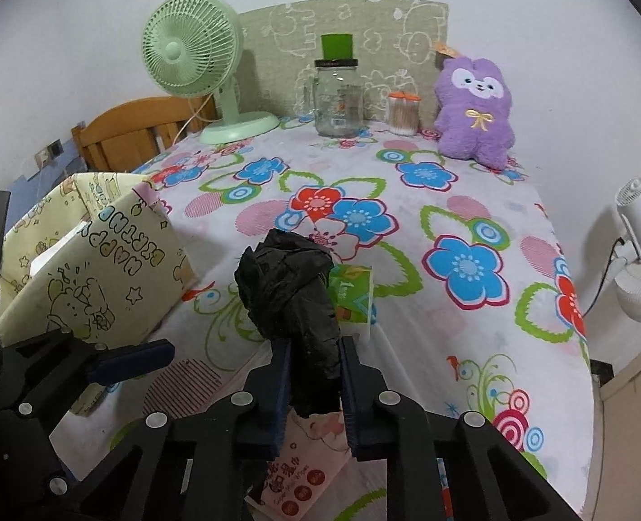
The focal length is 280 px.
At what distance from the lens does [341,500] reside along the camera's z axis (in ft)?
0.327

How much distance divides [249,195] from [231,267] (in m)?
0.122

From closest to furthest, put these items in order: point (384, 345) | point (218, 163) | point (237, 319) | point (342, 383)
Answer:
1. point (342, 383)
2. point (384, 345)
3. point (237, 319)
4. point (218, 163)

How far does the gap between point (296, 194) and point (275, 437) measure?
10.77 inches

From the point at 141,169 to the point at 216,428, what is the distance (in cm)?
56.6

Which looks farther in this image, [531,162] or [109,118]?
[109,118]

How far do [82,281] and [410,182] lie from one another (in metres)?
0.338

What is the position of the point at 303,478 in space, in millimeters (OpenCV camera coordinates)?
(-8, 105, 104)

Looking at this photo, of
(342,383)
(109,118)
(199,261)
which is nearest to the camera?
(342,383)

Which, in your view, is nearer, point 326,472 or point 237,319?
point 326,472

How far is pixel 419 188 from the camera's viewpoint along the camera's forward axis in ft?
1.008

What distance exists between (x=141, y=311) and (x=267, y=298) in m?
0.110

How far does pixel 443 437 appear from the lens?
0.062m

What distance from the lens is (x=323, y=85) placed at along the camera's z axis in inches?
15.35

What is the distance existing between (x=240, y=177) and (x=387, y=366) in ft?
0.998

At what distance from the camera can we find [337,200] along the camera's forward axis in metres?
0.293

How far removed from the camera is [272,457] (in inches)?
2.45

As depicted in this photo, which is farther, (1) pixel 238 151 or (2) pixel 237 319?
(1) pixel 238 151

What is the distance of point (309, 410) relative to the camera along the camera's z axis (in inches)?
4.20

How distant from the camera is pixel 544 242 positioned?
0.762ft

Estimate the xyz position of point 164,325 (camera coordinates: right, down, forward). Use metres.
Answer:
(-0.119, 0.048, 0.185)

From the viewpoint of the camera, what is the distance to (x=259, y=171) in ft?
1.200

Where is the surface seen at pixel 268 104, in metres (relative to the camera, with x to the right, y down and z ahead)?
(-0.123, -0.378, 0.590)
